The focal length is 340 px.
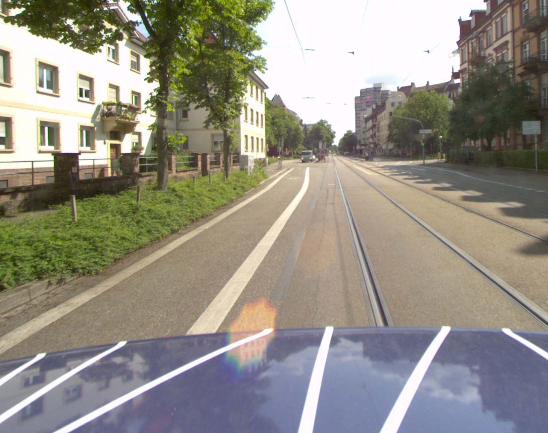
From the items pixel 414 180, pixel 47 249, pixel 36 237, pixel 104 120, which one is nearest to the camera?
pixel 47 249

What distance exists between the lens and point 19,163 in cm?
1804

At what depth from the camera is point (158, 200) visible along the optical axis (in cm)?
894

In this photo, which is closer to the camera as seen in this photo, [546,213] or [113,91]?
[546,213]

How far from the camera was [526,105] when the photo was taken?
74.5 ft

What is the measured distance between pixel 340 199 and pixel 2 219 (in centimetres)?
951

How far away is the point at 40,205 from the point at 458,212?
1197cm

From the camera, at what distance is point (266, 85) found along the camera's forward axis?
41484 millimetres

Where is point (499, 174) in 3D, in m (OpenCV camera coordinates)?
(14.03, -2.44, 19.35)

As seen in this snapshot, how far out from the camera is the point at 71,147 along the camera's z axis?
21009 millimetres

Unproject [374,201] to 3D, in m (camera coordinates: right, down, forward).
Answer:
(3.49, -0.48, 11.54)

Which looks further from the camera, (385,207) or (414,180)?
(414,180)

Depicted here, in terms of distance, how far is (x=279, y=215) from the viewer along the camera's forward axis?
968cm

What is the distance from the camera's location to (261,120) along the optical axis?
41.1 meters

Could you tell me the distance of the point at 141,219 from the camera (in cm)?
761

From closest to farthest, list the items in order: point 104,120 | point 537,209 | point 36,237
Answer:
point 36,237 → point 537,209 → point 104,120

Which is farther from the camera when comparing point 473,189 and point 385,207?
point 473,189

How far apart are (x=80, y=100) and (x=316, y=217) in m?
18.4

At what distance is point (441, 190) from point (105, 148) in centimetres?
2061

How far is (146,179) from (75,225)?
35.9 ft

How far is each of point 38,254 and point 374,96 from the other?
41130 millimetres

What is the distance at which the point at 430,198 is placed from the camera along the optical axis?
11.7 m

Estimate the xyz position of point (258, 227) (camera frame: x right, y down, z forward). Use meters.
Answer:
(-0.28, 0.21, 8.34)
